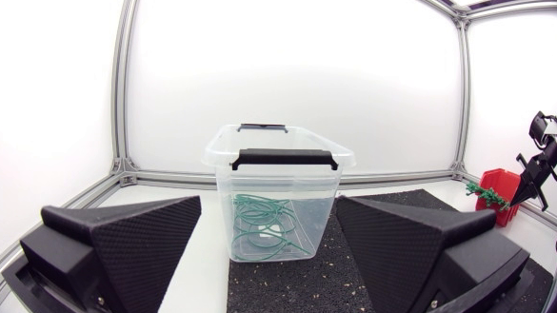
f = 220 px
**Give the 3D distance separating pixel <260, 301> and pixel <220, 38>.**
around 24.3 inches

**Of pixel <260, 301> and pixel <348, 18>, is the latter farther from the camera? Write 1 for yes and 0 for no.**
1

**I want to know how far pixel <125, 178> is from the camera.**
around 20.4 inches

**Which is closer to the camera if you compare pixel <373, 0> and pixel <427, 130>?**
pixel <373, 0>

**Calculate the distance from pixel <373, 0> to pixel <262, 49>.**
around 17.7 inches

**Pixel <348, 18> and pixel <427, 130>: distance?**
around 20.6 inches

**Checking: how far is pixel <262, 49> from my camera right now?**
around 21.9 inches

**Estimate depth: pixel <220, 38>.**
around 20.9 inches

